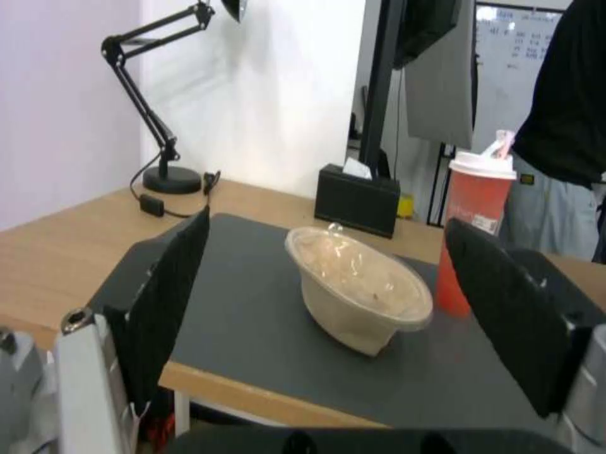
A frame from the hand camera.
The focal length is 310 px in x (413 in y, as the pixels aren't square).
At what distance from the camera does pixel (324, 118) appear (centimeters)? About 88.6 cm.
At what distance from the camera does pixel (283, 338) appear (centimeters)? About 38.0 cm.
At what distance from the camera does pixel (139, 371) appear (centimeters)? About 8.1 cm.
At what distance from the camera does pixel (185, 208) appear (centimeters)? About 69.2 cm.
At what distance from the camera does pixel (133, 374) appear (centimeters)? About 7.9 cm.
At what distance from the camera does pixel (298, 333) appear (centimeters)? About 39.0 cm.
